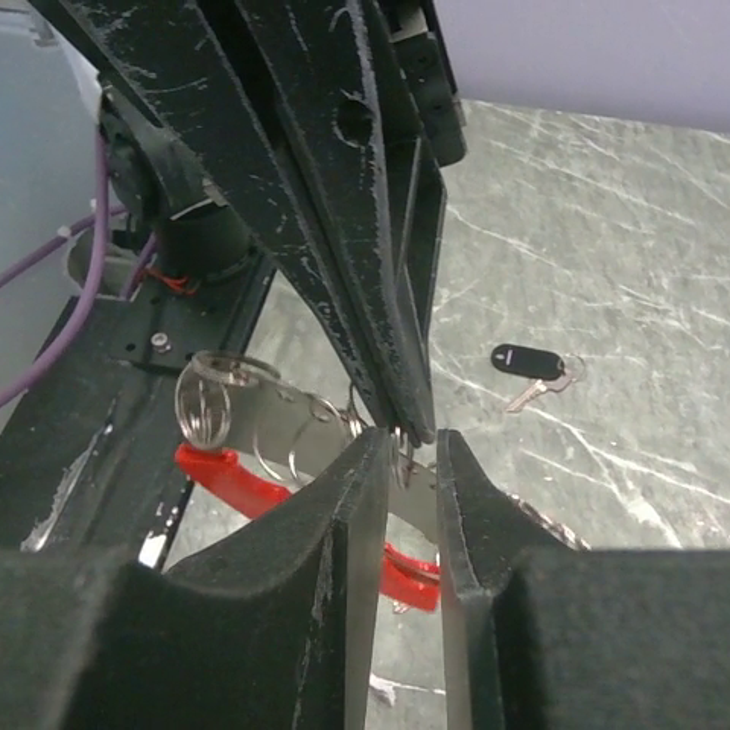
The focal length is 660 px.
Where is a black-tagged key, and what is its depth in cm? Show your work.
Pixel: (533, 364)
Endpoints: (491, 355), (562, 369)
Size in pixels = sqrt((562 - 491)^2 + (369 - 355)^2) = 72 px
True size: about 4.9 cm
Depth = focal length * true size / size in pixels = 660 * 4.9 / 72 = 44.9 cm
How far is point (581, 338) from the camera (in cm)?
45.9
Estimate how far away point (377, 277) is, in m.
0.15
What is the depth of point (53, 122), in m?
0.56
